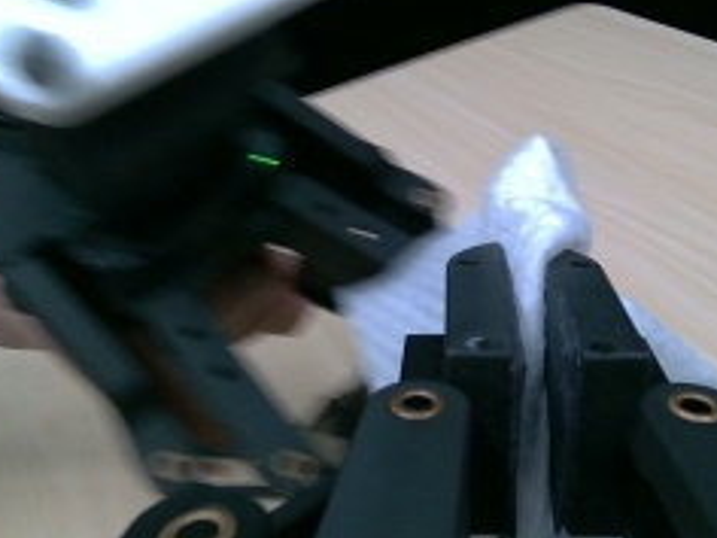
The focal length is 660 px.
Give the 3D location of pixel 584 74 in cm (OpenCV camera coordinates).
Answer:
(17.4, -15.0, 48.4)

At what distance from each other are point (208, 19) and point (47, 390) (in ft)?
0.900

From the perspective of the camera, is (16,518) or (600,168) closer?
(16,518)

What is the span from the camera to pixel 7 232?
13.8 centimetres

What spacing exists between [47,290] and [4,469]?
20.1 cm

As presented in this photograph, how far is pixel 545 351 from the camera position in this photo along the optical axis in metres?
0.089

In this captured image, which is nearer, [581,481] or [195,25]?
[581,481]

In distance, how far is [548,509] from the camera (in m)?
0.083

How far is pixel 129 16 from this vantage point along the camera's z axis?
97 mm

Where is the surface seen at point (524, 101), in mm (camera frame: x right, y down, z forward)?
(121, -122, 466)

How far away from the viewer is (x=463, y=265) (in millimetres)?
95

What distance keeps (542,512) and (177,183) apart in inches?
3.88

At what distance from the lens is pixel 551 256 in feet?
0.314

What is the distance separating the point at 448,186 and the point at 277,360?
154 mm

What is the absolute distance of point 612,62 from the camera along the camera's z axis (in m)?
0.492

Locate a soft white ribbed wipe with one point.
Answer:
(533,208)

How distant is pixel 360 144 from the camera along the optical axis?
16.2 centimetres
